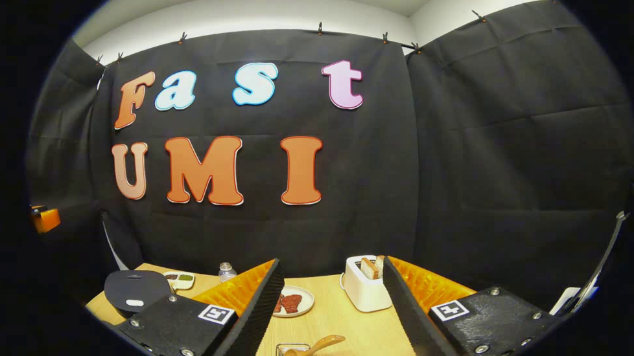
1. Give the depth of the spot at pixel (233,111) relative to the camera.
From where the picture was taken, the spot at pixel (233,111) is about 0.764 m away.
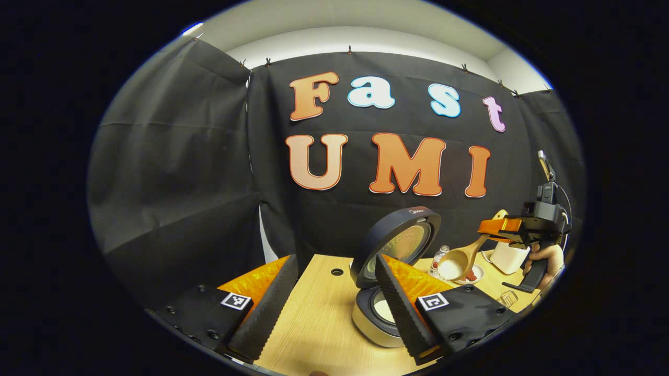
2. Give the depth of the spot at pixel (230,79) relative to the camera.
From where the picture was taken, the spot at pixel (230,79) is about 0.600 m away.
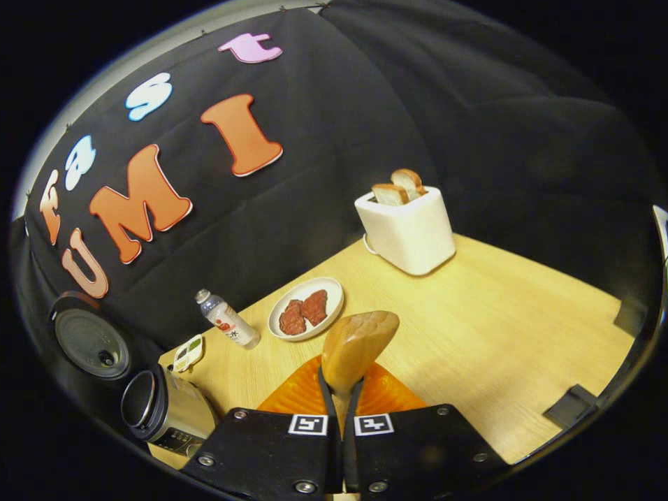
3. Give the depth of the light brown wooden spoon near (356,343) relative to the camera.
From where the picture was taken, the light brown wooden spoon near (356,343) is about 0.091 m away.
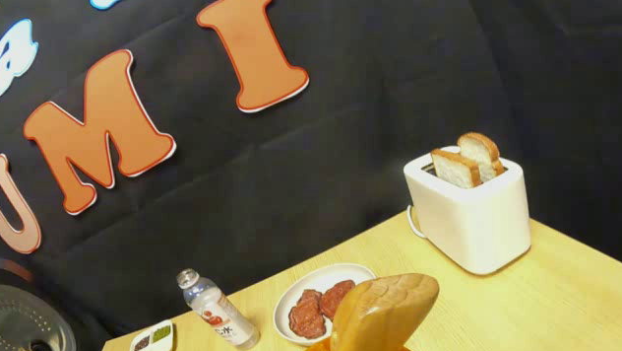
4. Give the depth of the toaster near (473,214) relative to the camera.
From where the picture was taken, the toaster near (473,214) is about 0.340 m away.
